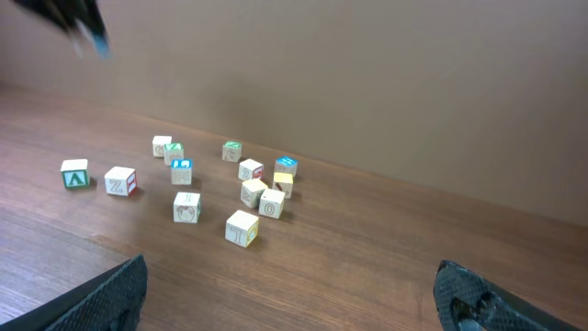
From the camera, how far is the small wooden cube located at (186, 202)? Answer in a sentence.
Answer:
The distance between the lens and the small wooden cube located at (186, 202) is 38.3 cm.
For alignment with the small wooden cube located at (186, 202), is a rightward move of the end effector required? Return a boolean.
Answer:
False
What's the horizontal offset of the cream oval-marked cube located at (242, 230) from the tool tip in this view? Answer in a sentence.
Answer:
To be in line with the cream oval-marked cube located at (242, 230), the fingertips should slide 6.0 cm to the left.
